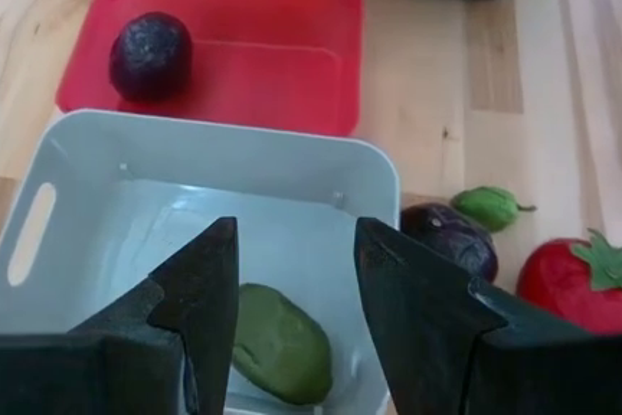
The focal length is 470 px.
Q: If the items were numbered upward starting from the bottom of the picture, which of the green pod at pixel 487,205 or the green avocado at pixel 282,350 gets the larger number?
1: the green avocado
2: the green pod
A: 2: the green pod
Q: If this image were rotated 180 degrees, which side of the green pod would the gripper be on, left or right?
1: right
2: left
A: 1: right
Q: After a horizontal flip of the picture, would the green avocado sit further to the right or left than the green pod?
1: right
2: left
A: 1: right
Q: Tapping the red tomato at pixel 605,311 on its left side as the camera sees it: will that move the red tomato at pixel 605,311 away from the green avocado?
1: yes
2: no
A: 1: yes
